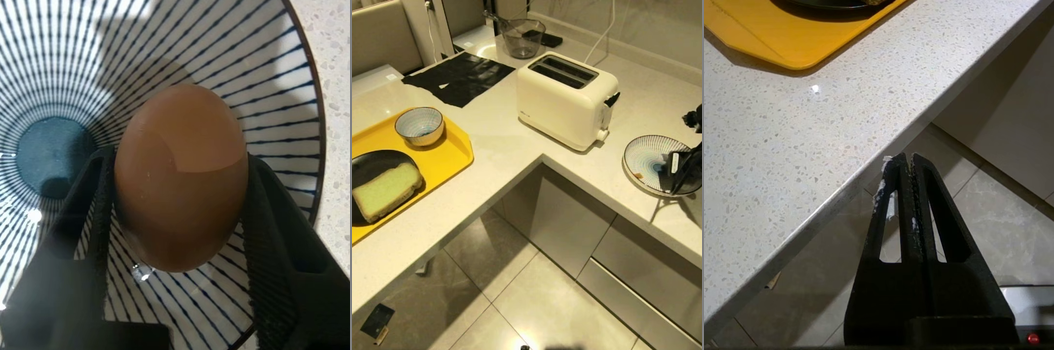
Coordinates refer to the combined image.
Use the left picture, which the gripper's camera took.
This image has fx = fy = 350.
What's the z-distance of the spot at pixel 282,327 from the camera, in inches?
3.0 in
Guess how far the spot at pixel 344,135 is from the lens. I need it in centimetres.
16.0 cm
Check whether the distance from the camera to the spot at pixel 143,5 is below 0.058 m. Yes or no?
no
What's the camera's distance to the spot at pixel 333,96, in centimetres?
15.7 cm
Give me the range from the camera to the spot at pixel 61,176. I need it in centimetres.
13.9 cm
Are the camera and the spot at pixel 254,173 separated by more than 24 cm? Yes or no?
no
